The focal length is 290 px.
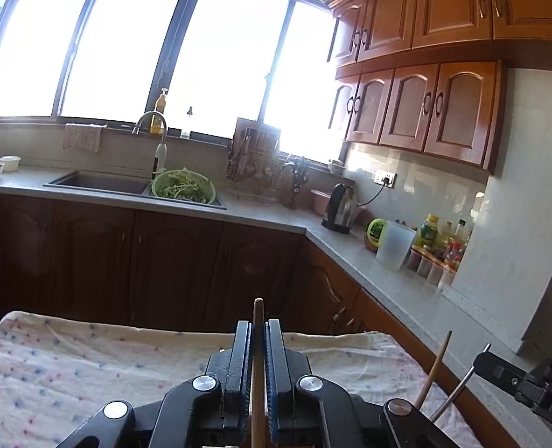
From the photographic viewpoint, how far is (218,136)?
1.67m

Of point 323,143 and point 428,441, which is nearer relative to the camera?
point 428,441

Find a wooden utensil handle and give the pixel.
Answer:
(257,415)

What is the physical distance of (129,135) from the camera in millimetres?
1371

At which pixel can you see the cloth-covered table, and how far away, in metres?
[59,368], 0.275 metres

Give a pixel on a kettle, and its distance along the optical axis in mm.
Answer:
[340, 208], 1345 mm

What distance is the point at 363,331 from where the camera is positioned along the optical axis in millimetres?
796

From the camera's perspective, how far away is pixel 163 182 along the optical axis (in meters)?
1.28

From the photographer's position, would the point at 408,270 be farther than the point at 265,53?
No

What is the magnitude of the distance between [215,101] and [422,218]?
134.9 centimetres

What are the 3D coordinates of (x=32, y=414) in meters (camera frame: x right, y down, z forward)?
(-0.287, 0.218, 0.188)

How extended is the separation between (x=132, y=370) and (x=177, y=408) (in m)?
0.36

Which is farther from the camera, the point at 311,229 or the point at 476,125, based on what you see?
the point at 311,229

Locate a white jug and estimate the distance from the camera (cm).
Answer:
(396,251), 100.6 cm

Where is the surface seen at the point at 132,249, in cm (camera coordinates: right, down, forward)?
(-56.7, 9.3, 104.3)

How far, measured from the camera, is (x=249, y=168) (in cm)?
148.0

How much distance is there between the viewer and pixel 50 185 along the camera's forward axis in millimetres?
917

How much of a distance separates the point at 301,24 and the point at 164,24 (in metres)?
0.91

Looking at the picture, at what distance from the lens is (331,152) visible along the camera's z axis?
198.1cm

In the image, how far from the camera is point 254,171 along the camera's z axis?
58.83 inches

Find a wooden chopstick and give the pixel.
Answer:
(434, 371)

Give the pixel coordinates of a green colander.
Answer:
(184, 185)

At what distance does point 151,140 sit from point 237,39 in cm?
88.2
